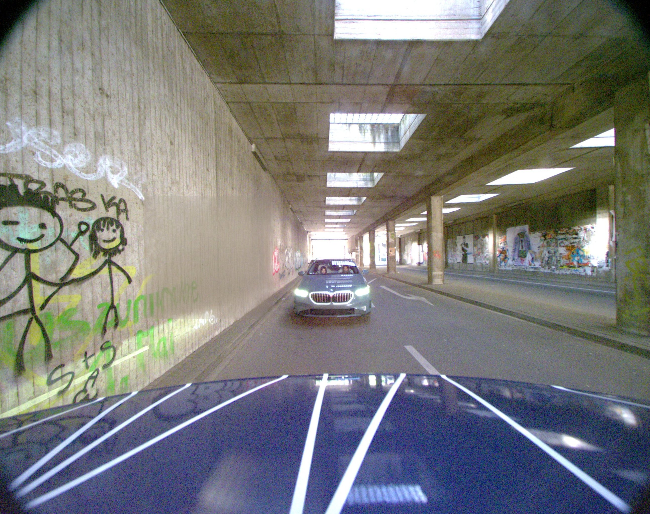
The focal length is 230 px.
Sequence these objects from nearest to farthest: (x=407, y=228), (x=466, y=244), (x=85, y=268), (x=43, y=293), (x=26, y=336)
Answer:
(x=26, y=336), (x=43, y=293), (x=85, y=268), (x=466, y=244), (x=407, y=228)

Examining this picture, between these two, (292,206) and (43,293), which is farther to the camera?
(292,206)

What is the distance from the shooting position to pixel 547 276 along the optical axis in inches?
539

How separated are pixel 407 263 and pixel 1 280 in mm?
38659

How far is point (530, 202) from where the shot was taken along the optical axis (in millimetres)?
14455

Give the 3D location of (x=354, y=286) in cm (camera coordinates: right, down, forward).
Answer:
(67, 65, 547)

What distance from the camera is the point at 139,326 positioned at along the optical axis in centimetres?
263

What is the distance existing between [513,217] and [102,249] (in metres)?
20.8

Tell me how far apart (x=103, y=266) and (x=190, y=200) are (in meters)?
1.78

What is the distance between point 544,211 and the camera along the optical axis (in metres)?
13.8

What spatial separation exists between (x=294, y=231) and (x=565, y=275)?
16.3 m

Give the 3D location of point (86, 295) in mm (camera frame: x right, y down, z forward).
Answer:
(-2154, 317, 2048)

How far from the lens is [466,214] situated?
1924cm

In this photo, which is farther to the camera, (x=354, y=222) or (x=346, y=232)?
(x=346, y=232)

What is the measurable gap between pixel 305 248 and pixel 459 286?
17.7 metres

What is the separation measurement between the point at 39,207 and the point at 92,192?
47 cm

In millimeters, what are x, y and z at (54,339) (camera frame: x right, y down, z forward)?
(-2134, 624, 1792)

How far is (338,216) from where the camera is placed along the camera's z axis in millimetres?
18549

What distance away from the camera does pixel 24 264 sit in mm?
1641

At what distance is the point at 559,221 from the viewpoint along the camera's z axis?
42.3 ft

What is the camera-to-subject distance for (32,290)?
1.68 m

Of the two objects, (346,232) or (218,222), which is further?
(346,232)

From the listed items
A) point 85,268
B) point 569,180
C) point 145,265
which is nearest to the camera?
point 85,268
